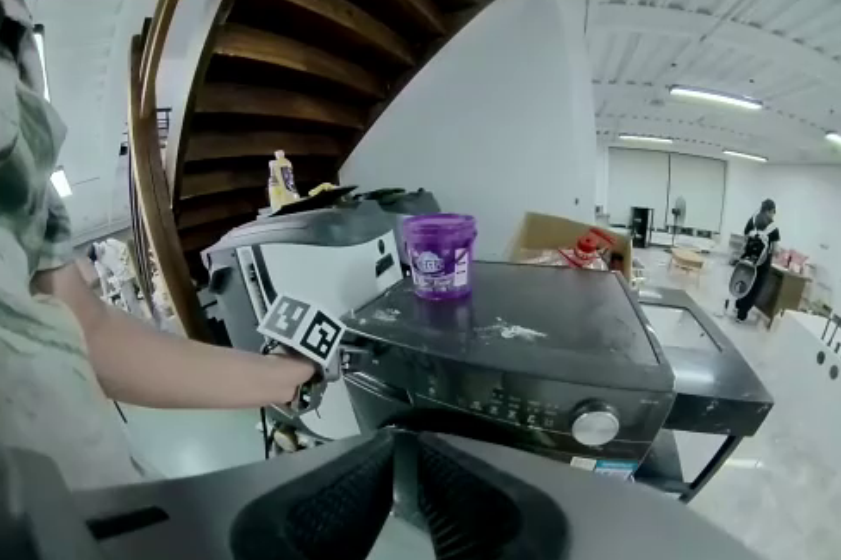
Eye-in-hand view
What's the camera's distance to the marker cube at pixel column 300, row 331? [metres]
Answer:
0.305 metres.
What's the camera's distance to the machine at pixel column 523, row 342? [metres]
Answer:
0.407 metres.
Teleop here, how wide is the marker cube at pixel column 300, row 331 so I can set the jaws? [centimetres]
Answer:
5.9 centimetres.
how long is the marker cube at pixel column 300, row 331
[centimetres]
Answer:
10.0 centimetres.
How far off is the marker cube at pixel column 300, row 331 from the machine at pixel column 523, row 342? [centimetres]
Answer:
33.9 centimetres.
